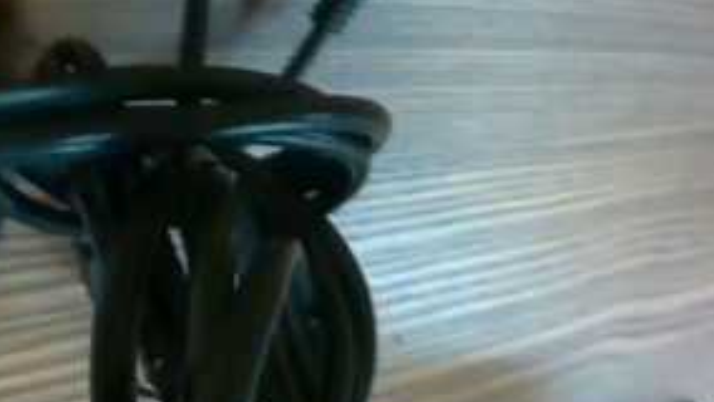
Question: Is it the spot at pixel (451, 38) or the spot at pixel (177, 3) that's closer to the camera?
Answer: the spot at pixel (177, 3)

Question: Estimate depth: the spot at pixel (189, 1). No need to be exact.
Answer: approx. 190 millimeters

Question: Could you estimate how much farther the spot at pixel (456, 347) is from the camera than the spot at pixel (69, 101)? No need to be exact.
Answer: approx. 244 millimeters

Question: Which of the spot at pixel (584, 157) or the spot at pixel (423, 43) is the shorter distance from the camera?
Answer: the spot at pixel (423, 43)

